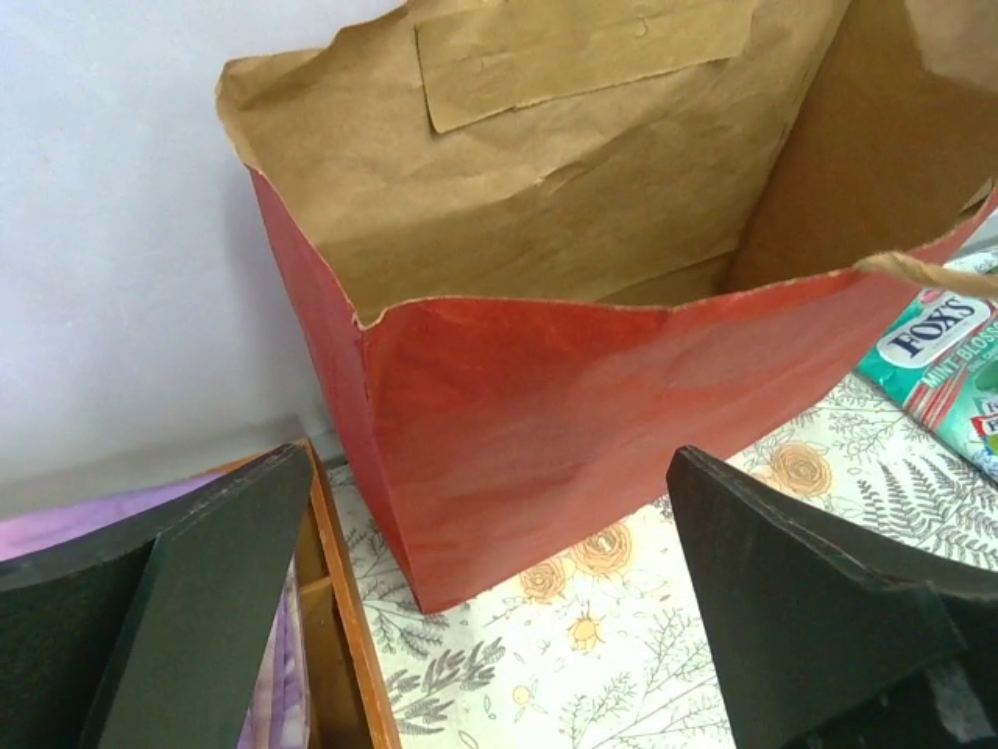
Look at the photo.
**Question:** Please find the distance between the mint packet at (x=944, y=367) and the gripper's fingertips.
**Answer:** 16.4 inches

